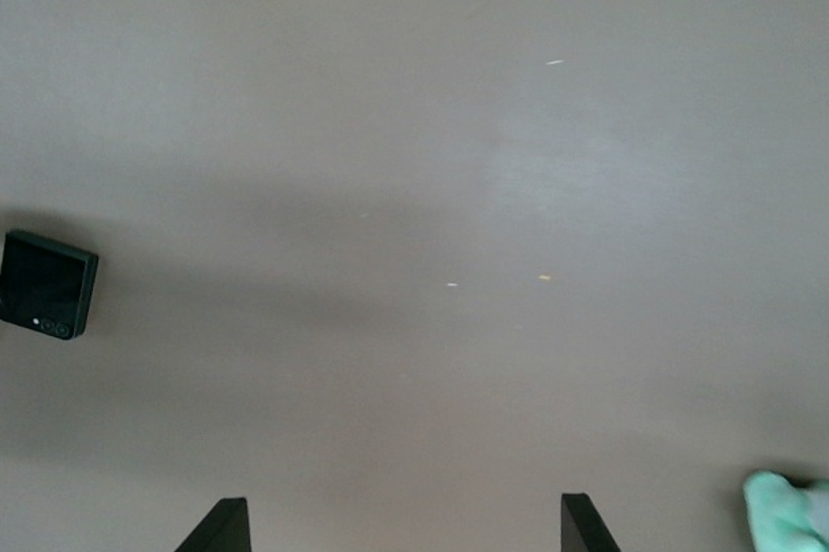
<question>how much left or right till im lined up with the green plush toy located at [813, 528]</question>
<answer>Right 12.6 inches.</answer>
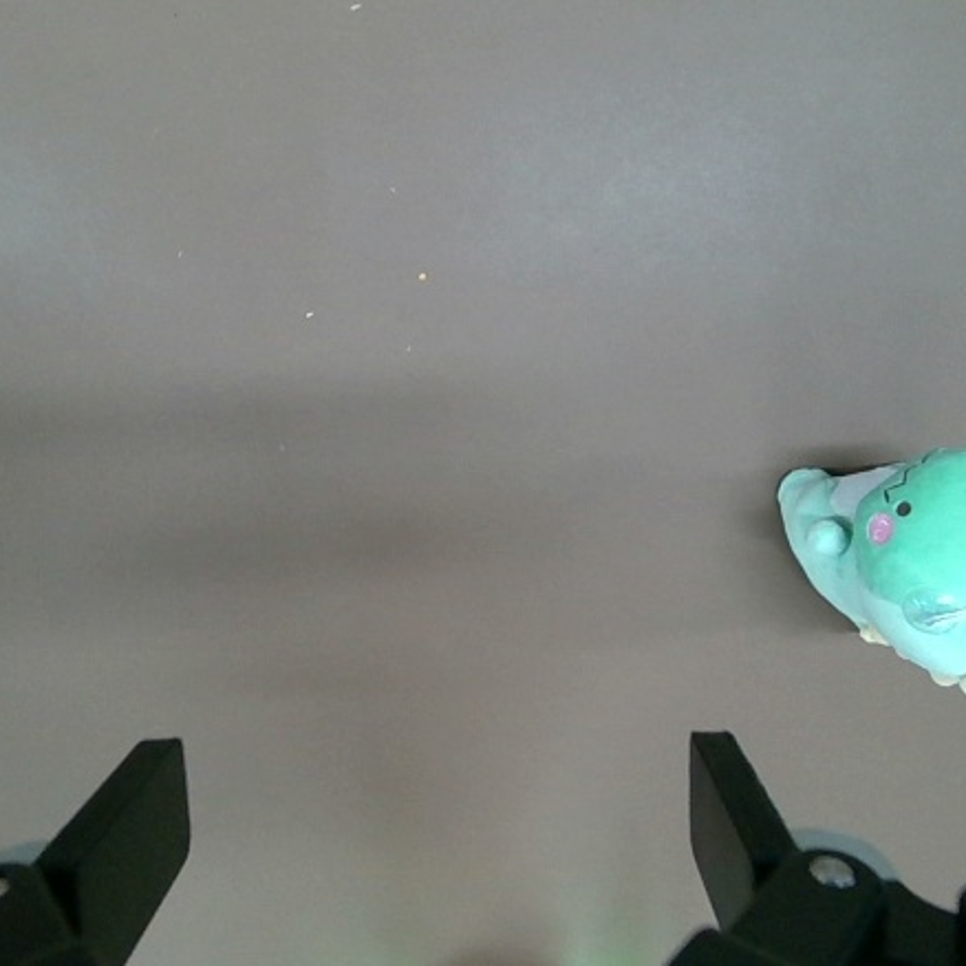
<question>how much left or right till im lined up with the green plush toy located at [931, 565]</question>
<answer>Right 9.4 inches.</answer>
